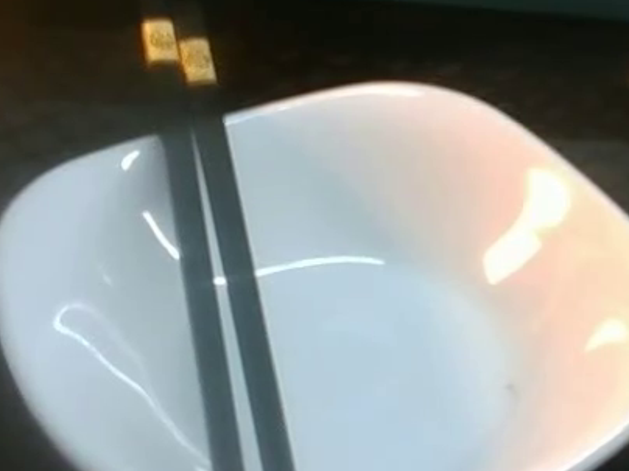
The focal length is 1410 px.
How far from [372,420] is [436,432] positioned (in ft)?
0.045

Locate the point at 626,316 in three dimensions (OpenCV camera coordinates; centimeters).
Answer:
(6.4, 1.6, 28.4)

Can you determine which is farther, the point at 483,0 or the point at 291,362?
the point at 483,0

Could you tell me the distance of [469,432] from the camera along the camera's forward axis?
292 millimetres

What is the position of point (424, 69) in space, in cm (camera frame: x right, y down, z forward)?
(3.1, -4.7, 39.6)

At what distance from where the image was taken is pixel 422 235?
1.066ft

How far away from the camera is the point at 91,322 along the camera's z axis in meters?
0.287

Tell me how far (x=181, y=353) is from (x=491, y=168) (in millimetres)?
83

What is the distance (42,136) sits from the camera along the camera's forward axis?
373 mm

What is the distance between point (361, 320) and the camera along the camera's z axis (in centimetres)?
31.7

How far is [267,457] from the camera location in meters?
0.252

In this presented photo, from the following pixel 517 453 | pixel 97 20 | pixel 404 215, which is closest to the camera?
pixel 517 453

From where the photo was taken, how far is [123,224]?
0.307 m

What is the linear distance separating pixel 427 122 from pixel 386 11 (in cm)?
8.4

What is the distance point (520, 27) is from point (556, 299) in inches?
4.77

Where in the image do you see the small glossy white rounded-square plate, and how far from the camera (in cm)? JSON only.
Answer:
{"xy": [436, 316], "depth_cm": 31.8}

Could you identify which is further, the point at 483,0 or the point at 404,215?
the point at 483,0

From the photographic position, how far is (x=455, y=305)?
0.319m
